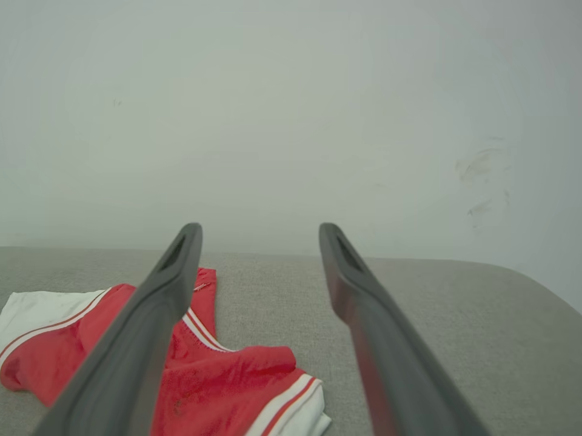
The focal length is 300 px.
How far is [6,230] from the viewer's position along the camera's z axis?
70.0 centimetres

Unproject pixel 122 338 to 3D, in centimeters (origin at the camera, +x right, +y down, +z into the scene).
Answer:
(-3.7, 2.7, 6.1)

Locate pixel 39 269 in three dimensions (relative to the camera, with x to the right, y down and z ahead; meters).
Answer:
(-0.395, 0.081, 0.415)

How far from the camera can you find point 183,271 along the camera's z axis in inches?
3.23

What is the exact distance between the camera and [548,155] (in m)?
0.608

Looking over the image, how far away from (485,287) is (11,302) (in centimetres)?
61.9

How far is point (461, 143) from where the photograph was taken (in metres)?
0.605

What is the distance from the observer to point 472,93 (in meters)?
0.573

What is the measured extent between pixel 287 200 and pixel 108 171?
16.54 inches

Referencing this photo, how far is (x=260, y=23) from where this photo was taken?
536 mm

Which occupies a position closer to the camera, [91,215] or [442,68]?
[442,68]

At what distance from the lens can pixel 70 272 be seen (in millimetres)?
409

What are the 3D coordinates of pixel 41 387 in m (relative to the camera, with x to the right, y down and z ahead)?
(-0.200, 0.138, 0.210)

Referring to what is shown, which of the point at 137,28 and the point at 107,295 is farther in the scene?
the point at 137,28

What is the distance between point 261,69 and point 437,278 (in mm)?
473

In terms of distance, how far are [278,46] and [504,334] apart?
557 millimetres

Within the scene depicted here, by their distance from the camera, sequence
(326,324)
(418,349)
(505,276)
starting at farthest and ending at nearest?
1. (505,276)
2. (326,324)
3. (418,349)

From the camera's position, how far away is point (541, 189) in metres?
0.632

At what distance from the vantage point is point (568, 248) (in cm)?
67.3

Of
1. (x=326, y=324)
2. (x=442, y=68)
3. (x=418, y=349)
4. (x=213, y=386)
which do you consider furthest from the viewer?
(x=442, y=68)

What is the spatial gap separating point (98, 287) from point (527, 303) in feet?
1.822

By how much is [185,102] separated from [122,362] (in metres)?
0.619

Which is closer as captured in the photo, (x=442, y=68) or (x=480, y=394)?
(x=480, y=394)
